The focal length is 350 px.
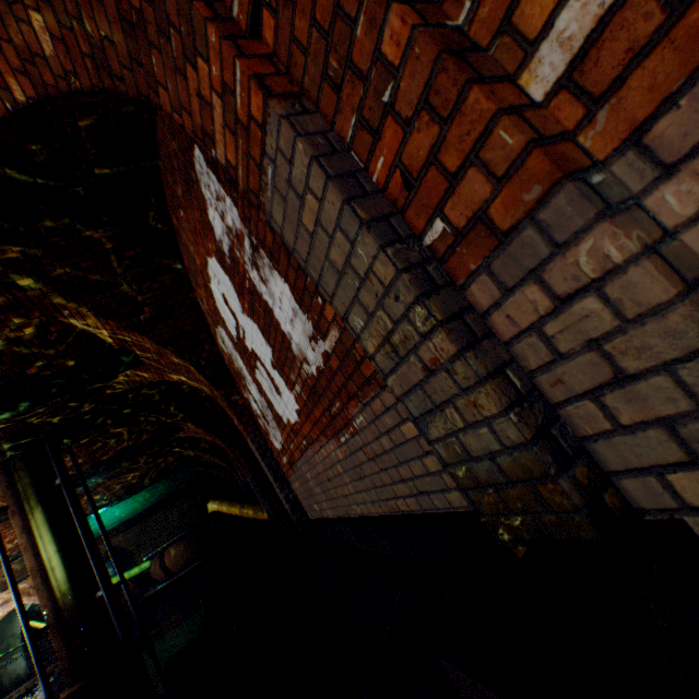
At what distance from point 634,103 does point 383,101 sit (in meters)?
0.53

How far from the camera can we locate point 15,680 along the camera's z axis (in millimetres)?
19359

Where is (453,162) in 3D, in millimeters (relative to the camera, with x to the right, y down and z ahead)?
(240, -431, 804)

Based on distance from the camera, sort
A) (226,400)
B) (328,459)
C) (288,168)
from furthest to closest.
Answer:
1. (226,400)
2. (328,459)
3. (288,168)

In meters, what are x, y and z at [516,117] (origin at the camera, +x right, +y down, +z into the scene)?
(0.33, -0.46, 0.69)

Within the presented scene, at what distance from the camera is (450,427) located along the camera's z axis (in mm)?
1091

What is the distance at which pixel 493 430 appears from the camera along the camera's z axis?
0.94 m

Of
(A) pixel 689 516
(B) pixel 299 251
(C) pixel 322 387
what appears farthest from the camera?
(C) pixel 322 387

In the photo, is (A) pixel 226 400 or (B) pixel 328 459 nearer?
(B) pixel 328 459

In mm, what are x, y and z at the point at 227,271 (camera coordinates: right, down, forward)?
(-1124, -720, 3225)

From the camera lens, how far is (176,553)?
11.8 meters

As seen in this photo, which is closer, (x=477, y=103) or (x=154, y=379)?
(x=477, y=103)

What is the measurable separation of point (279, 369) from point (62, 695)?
6.87 metres

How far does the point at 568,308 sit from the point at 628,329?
0.11 meters

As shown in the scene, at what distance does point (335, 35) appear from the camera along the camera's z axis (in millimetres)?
932

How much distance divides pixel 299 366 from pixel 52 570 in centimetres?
685

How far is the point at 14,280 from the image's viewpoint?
12.7ft

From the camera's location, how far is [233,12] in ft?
3.94

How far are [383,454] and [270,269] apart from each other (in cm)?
139

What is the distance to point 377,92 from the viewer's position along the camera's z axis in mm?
898

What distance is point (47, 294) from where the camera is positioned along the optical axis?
414 centimetres

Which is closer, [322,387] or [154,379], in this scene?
[322,387]

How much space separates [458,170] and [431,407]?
68cm
